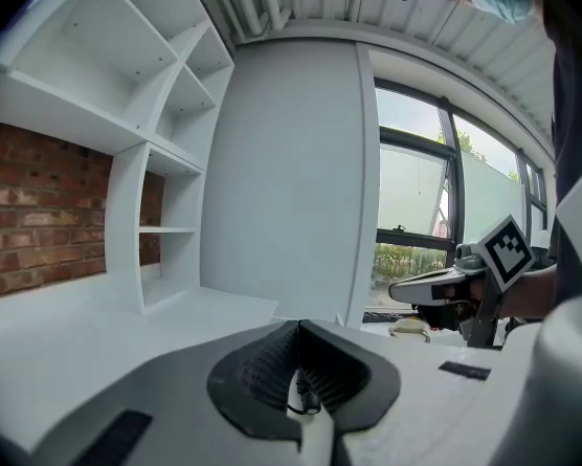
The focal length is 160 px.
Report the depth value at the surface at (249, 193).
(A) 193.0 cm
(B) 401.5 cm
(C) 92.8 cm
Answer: (C)
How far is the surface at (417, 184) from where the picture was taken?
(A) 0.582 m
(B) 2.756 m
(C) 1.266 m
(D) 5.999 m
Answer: (C)
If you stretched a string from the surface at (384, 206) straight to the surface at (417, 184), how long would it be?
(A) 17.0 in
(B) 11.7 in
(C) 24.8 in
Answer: (A)
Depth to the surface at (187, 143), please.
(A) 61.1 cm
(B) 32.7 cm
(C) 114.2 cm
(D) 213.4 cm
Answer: (A)
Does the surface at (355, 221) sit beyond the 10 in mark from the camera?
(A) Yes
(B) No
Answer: (A)
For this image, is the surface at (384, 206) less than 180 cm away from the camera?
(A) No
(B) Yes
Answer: (B)
